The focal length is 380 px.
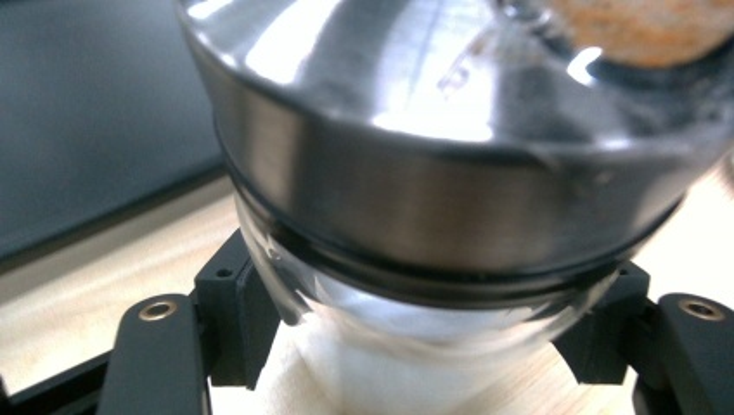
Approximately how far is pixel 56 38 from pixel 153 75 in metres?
0.067

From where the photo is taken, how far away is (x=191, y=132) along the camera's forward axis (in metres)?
0.178

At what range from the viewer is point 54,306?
0.139 m

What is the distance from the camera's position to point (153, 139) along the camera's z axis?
0.571 feet

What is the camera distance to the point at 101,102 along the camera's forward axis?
0.603 feet

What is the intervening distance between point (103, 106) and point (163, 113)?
0.030 meters

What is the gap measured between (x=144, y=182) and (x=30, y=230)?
0.144 ft

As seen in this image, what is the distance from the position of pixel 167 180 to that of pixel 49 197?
4.6 centimetres

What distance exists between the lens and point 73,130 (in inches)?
6.80

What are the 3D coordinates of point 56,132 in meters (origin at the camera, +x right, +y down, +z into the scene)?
(-0.143, -0.034, 0.171)

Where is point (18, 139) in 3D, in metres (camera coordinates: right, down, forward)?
(-0.156, -0.030, 0.167)

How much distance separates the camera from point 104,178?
0.161m

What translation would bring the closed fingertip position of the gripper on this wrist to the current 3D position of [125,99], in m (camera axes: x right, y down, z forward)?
(-0.131, -0.061, 0.074)

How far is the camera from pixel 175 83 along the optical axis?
195 mm

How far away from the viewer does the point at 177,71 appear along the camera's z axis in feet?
0.657

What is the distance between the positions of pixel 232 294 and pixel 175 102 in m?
0.152

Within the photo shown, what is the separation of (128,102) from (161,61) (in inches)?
1.37

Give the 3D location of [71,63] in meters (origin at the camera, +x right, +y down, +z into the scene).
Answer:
(-0.157, -0.077, 0.199)

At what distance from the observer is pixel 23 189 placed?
0.155 metres
